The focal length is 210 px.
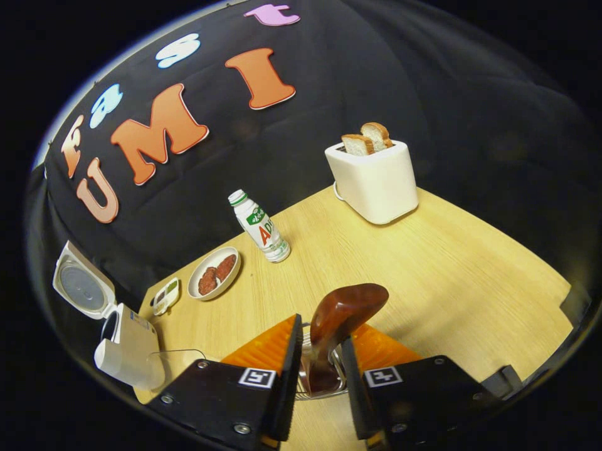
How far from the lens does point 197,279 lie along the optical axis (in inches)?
20.94

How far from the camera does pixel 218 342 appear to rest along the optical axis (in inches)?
12.31

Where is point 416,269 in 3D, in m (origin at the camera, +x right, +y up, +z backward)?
(0.175, -0.077, -0.265)

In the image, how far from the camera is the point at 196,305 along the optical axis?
0.45 meters

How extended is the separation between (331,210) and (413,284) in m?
0.33

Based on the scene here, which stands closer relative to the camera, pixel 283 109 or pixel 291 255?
pixel 291 255

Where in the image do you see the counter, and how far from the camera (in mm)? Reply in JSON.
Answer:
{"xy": [448, 269], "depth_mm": 231}

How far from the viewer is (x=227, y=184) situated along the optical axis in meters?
0.64

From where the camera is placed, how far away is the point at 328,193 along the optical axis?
2.086 feet

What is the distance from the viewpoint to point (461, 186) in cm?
60.3

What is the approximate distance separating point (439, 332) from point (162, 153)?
0.85 meters

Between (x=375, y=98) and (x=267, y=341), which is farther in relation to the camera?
(x=375, y=98)

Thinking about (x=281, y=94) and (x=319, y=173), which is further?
(x=319, y=173)

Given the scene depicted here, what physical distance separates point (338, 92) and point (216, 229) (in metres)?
0.71

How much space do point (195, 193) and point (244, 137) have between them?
270 millimetres

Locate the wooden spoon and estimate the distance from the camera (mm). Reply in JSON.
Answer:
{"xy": [337, 326], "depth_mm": 94}

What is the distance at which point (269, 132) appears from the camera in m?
0.58

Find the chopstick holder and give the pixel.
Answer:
[316, 388]

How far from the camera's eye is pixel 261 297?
0.38m

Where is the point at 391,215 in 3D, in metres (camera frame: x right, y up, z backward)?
(0.169, 0.023, -0.350)
